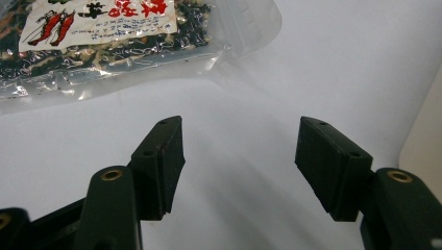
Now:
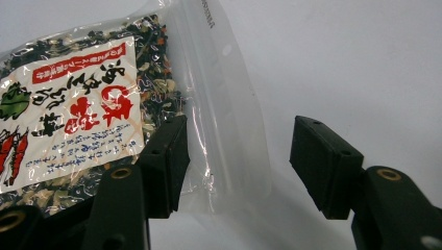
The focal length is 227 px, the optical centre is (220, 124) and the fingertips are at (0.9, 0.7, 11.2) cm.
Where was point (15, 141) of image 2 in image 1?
[62, 17]
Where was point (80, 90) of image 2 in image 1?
out of view
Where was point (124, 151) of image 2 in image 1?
[160, 30]
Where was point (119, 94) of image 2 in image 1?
out of view
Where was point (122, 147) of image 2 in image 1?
[158, 28]
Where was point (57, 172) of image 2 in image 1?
[100, 39]
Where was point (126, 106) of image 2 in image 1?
[162, 6]
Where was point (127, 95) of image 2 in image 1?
[163, 0]
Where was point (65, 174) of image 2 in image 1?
[106, 41]
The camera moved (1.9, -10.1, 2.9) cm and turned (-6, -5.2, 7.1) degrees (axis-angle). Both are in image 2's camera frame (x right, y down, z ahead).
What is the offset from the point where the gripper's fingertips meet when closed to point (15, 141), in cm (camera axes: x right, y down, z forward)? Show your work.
In image 1: (62, 17)
Lens distortion: small
Without the rotation = (62, 17) rotated by (6, 5.2, -7.1) degrees = (71, 13)
Parallax in y = 13 - 141 = -128 px
Pixels from centre = 13 - 124 = -111 px
Depth = (focal length * move down - pixels from centre * move ahead) / parallax = (227 * (-10.1) - (-111) * 2.9) / (-128) = (-2292.7 - (-321.9)) / (-128) = -1970.8 / (-128) = 15.4 cm
Right of the camera: about -14.1 cm
Down from the camera: about 1.1 cm
Offset = (right, down, depth) - fingertips = (-14.1, 1.1, 15.4) - (0.9, 0.7, 11.2) = (-15.0, 0.4, 4.2) cm
Between the fingers? no
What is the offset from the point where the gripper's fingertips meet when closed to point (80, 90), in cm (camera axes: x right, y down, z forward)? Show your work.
In image 1: out of view, so can't triangulate
Depth: about 16.3 cm
Right of the camera = (x - centre x) * depth / focal length = (80 - 220) * 16.3 / 227 = -10.1 cm
Down from the camera = (y - centre y) * depth / focal length = (90 - 124) * 16.3 / 227 = -2.4 cm
Offset = (right, down, depth) - fingertips = (-10.1, -2.4, 16.3) - (0.9, 0.7, 11.2) = (-11.0, -3.1, 5.1) cm
Between the fingers? no
